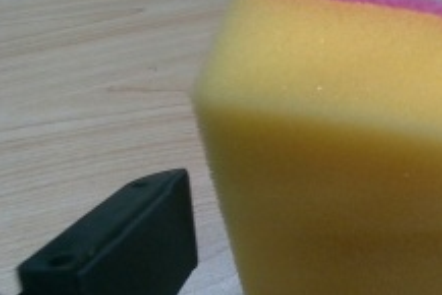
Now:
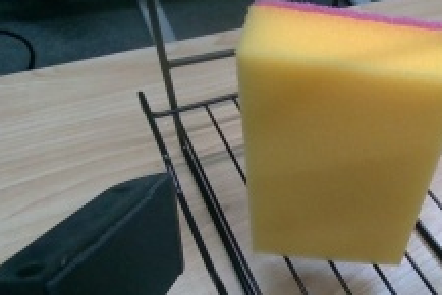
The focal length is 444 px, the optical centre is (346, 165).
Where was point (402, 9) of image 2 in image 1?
out of view
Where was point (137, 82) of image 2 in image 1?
out of view
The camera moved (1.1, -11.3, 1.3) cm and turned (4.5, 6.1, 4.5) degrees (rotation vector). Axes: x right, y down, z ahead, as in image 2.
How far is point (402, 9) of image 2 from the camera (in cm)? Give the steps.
In image 1: out of view, so can't triangulate
Estimated depth ≈ 44.8 cm
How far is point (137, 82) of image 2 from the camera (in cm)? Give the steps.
In image 1: out of view, so can't triangulate
Estimated depth ≈ 32.3 cm
